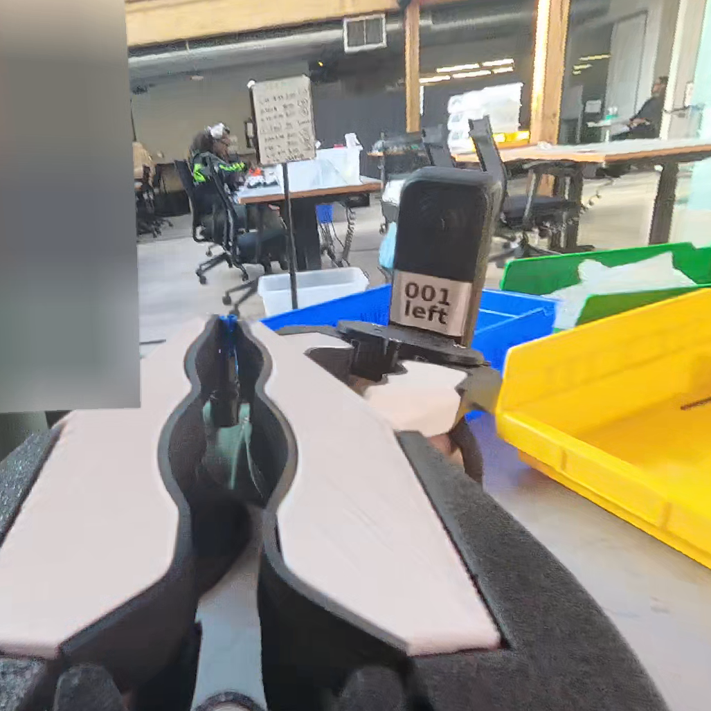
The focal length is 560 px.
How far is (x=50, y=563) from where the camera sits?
64 mm

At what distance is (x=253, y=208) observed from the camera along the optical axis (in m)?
3.711

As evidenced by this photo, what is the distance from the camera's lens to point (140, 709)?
274 mm

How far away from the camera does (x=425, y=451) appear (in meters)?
0.096

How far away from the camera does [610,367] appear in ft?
1.876

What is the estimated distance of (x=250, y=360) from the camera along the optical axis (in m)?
0.123

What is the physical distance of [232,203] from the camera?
3.890m
